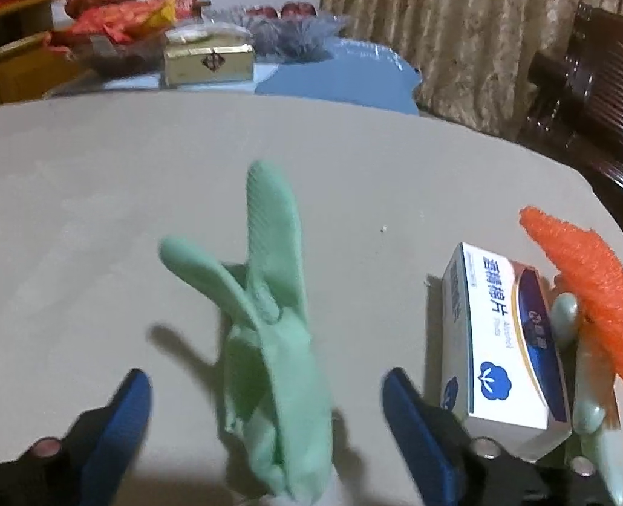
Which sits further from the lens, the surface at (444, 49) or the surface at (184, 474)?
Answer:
The surface at (444, 49).
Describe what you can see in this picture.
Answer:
A mint-green rubber glove stands on a pale round table between two gripper fingers, with a small white and blue box and a fuzzy orange item to the right, and a curtain, a dark wooden chair and other items in the background.
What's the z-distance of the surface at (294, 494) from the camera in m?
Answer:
Around 0.092 meters.
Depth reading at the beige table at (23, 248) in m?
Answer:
Around 0.195 meters.
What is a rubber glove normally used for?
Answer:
Protecting hands while cleaning or washing
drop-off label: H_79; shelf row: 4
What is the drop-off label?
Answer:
The drop-off label is H_79.
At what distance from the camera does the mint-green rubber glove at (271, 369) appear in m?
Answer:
Around 0.101 meters.
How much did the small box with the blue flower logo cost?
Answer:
The photo doesn't show what the box cost, so I can't tell.
